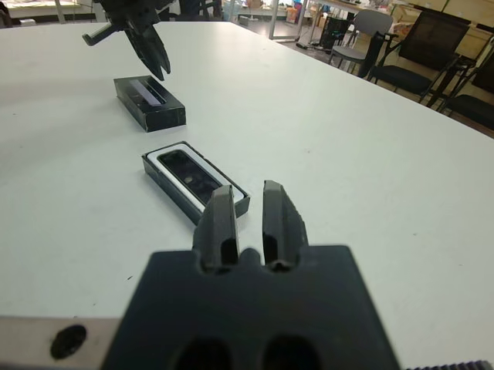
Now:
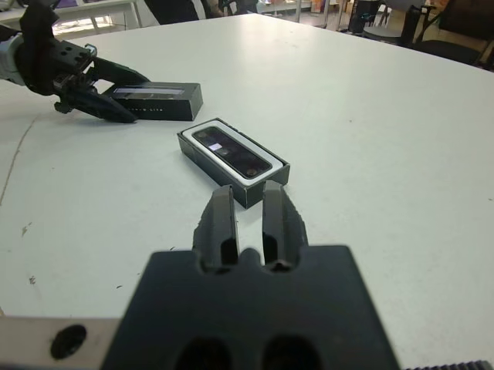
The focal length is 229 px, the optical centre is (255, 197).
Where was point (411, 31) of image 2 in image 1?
[374, 56]
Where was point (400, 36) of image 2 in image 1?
[364, 59]
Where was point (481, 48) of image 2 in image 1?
[433, 78]
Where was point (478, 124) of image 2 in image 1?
[414, 162]
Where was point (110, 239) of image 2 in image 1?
[66, 265]
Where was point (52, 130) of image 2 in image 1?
[5, 135]
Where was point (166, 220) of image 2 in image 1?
[125, 246]
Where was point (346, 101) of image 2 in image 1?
[307, 130]
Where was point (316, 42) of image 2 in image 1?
[286, 63]
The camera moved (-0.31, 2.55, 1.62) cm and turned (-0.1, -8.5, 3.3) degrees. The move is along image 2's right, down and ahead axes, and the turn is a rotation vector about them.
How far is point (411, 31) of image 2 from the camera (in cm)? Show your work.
In image 1: (374, 56)
Lens distortion: small
Corrected for the turn = (374, 56) rotated by (0.1, 8.5, -3.3) degrees = (412, 34)
Parallax in y = 34 - 31 = 3 px, too small to triangulate
Depth ≈ 179.1 cm
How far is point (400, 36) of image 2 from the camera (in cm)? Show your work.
In image 1: (364, 59)
Lens distortion: small
Corrected for the turn = (364, 59) rotated by (0.1, 8.5, -3.3) degrees = (400, 39)
Parallax in y = 39 - 36 = 3 px, too small to triangulate
Depth ≈ 187.3 cm
